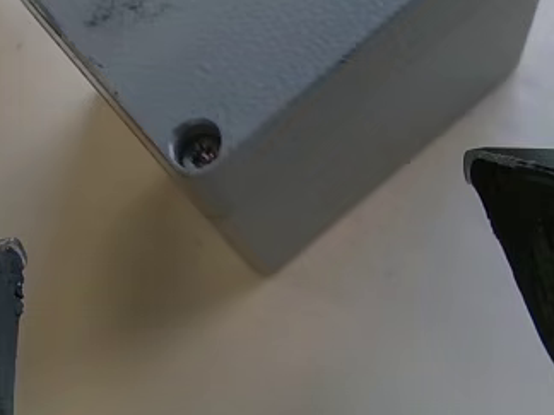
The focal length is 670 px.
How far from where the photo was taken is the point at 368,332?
0.143 metres

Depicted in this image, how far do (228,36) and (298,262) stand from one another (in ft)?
0.203

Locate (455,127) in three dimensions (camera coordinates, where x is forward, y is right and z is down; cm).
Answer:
(15.4, 3.9, -1.8)

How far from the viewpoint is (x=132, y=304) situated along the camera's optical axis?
15.3 centimetres

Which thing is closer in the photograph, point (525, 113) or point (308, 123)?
point (308, 123)

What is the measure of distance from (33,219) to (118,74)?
7.5cm

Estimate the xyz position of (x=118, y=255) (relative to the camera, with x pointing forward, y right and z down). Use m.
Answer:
(0.158, -0.038, 0.012)

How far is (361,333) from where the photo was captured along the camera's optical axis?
143mm

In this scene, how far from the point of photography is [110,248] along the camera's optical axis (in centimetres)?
15.9

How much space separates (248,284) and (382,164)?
3.9cm

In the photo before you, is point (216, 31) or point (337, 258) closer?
point (216, 31)

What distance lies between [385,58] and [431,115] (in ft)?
0.105

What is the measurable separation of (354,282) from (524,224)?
5.9 centimetres

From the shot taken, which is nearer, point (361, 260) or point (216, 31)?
point (216, 31)

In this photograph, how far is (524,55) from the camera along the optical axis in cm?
15.8

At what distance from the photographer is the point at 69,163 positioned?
0.561 feet

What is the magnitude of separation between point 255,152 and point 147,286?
6.3cm

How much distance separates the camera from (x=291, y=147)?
11.2 cm

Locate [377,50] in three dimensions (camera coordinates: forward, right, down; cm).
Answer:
(10.6, 1.5, -2.5)

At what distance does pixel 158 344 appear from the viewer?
5.87 inches

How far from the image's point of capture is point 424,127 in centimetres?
14.2
